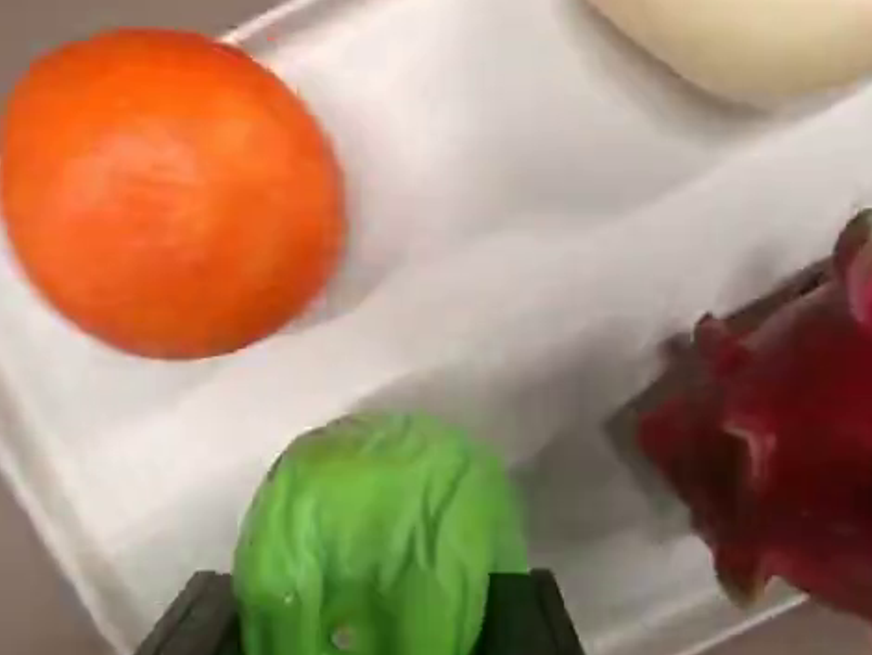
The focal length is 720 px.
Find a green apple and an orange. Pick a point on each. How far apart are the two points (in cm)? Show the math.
Green apple: at (371, 583), depth ≈ 12.0 cm
Orange: at (171, 192), depth ≈ 13.4 cm
Difference in the image plane ≈ 7.9 cm
Depth difference = 13.4 − 12.0 = 1.4 cm
Total distance = √(difference in the image plane² + depth difference²) = √(7.9² + 1.4²) = 8.0 cm
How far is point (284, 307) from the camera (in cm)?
15.8
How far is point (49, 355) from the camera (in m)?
0.21
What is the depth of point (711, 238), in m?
0.21
